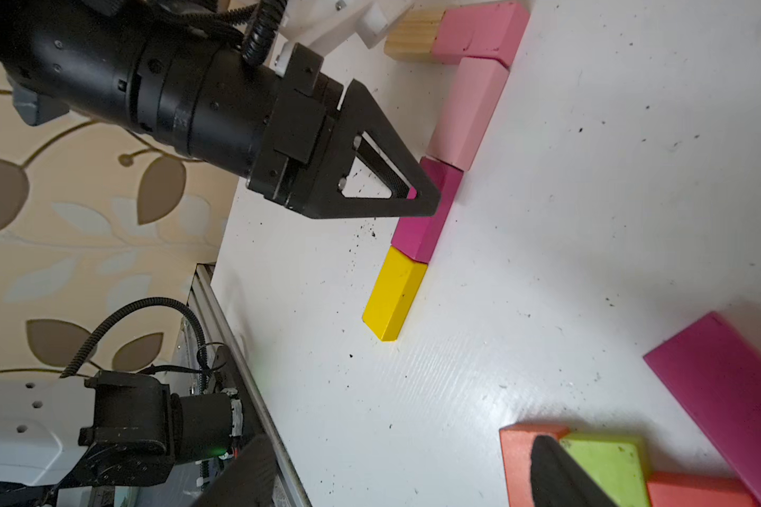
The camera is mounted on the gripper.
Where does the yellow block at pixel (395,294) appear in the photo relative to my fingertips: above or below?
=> In the photo, the yellow block at pixel (395,294) is above the fingertips.
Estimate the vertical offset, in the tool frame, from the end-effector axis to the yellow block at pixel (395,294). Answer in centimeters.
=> The gripper's vertical error to the yellow block at pixel (395,294), expressed in its own frame, is 4.0cm down.
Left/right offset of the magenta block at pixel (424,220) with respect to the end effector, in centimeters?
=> Laterally, the magenta block at pixel (424,220) lies away from the gripper tips by 1.6cm right.
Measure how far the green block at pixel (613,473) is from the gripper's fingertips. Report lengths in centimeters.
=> The distance separating the green block at pixel (613,473) from the fingertips is 9.6cm.
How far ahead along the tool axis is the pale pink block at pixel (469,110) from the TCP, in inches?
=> In the pointing direction, the distance still to close between the jaws and the pale pink block at pixel (469,110) is 6.5in.
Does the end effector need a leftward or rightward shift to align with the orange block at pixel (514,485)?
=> Compared with the jaws, the orange block at pixel (514,485) is off to the right.
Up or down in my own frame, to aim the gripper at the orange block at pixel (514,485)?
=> In the end effector's frame, the vertical direction toward the orange block at pixel (514,485) is down.
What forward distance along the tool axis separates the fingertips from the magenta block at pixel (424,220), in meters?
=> Measured along the approach axis, the fingertips are short of the magenta block at pixel (424,220) by 0.151m.
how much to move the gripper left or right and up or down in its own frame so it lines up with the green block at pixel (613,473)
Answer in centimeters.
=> To line the gripper up with the green block at pixel (613,473) in its own frame, it should move 8.2cm right and 4.3cm down.
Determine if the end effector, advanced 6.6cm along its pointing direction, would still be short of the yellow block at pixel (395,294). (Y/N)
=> Y
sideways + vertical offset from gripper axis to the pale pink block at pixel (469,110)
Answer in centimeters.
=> In the gripper's frame, pointing the fingers straight at the pale pink block at pixel (469,110) calls for a shift of 4.1cm right and 6.6cm up.
